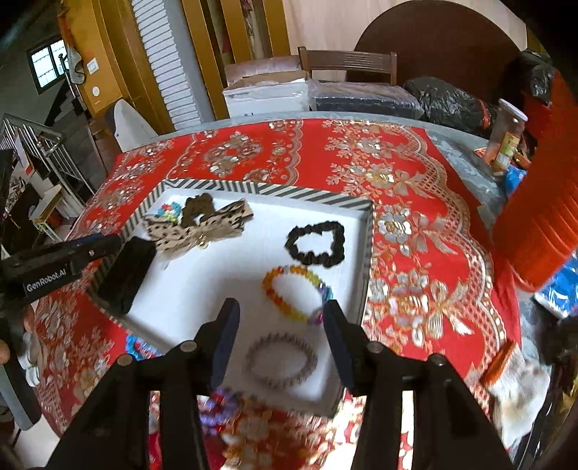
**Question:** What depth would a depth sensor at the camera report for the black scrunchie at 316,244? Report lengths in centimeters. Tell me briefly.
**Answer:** The black scrunchie at 316,244 sits about 25.4 cm away.

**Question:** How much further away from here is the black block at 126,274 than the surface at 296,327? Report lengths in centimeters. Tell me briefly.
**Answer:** Close to 3.4 cm.

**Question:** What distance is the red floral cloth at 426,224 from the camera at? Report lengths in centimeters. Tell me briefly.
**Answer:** 25.1 cm from the camera.

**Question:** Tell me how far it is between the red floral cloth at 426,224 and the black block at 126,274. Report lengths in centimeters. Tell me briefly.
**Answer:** I get 40.3 cm.

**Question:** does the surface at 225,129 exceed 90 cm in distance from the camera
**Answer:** No

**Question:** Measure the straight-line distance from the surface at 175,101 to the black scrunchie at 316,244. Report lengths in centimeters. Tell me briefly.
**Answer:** Around 117.8 cm, point to point.

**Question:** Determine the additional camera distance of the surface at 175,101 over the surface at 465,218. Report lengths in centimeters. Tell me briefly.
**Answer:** The surface at 175,101 is farther by 65.8 cm.

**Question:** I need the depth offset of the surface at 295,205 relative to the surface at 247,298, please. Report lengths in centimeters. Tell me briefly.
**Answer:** It's 5.9 cm farther away.

